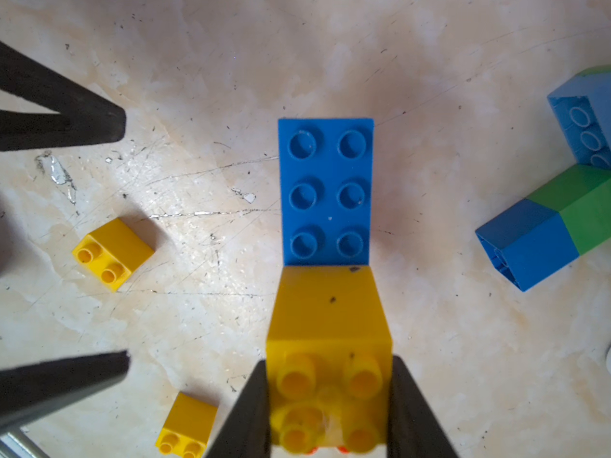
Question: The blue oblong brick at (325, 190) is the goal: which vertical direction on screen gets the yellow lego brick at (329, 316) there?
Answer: Up.

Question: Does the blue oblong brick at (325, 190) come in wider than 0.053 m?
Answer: No.

